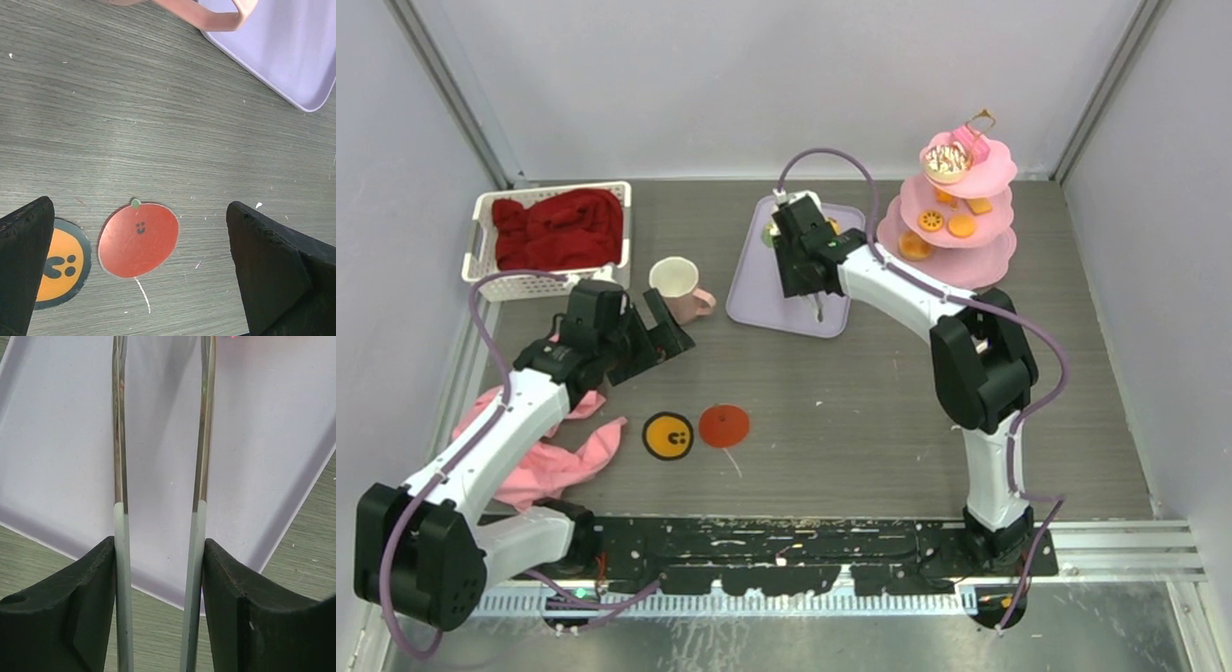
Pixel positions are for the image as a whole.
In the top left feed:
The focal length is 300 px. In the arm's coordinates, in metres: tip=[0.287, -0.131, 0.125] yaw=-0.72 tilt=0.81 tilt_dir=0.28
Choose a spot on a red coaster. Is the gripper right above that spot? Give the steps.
Red coaster: at (138, 240)
Going straight down, the gripper lands at: (71, 165)
Error right in the image ~ 0.063 m
Error up in the image ~ -0.081 m
Image right, in the arm's axes = (cos(yaw), sin(yaw)) = (cos(-0.72), sin(-0.72)) = (0.752, -0.659)
Image up, in the arm's axes = (-sin(yaw), cos(yaw)) = (0.659, 0.752)
Move = error right * image right + error up * image up = 0.063 * (0.752, -0.659) + (-0.081) * (0.659, 0.752) = (-0.006, -0.102) m
Target = tip + move = (0.287, -0.131) + (-0.006, -0.102) = (0.281, -0.233) m
Distance to move = sqrt((-0.006)**2 + (-0.102)**2) = 0.102 m
Lined up (within 0.02 m)? 0.102 >= 0.02, so no
